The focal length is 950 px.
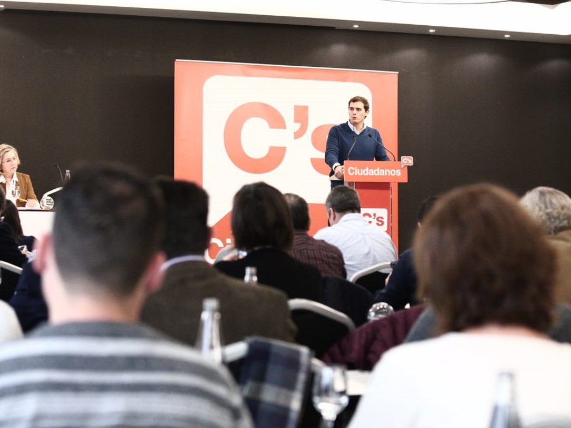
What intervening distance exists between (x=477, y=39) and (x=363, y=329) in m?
10.2

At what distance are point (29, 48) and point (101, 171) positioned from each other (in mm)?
9668

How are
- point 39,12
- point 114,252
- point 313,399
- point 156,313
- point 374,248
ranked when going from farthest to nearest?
point 39,12 > point 374,248 > point 156,313 > point 313,399 > point 114,252

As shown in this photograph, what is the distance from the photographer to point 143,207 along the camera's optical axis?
1413mm

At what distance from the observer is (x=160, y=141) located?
11.2m

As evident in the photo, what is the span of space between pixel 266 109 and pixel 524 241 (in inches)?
366

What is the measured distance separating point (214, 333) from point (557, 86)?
39.5ft

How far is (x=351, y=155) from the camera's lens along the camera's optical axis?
394 inches

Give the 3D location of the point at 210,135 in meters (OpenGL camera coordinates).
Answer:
(-0.85, 0.88, -10.69)

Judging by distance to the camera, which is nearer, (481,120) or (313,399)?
(313,399)

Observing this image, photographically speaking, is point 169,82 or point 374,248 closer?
point 374,248

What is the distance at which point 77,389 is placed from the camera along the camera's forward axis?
4.17 feet

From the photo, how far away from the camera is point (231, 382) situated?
55.5 inches

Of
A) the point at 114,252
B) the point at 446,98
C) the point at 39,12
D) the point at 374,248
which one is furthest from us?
the point at 446,98

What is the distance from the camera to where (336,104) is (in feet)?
37.0

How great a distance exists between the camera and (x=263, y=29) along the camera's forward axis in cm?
1153

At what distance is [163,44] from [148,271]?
32.7ft

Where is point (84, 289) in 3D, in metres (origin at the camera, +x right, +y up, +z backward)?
(-0.29, -0.11, -1.37)

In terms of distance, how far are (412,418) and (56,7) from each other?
30.8 feet

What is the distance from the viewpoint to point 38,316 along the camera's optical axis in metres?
4.06

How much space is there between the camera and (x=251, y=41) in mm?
11471

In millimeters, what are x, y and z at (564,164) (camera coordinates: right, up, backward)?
(3887, 694, -13330)

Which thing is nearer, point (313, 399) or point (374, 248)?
point (313, 399)
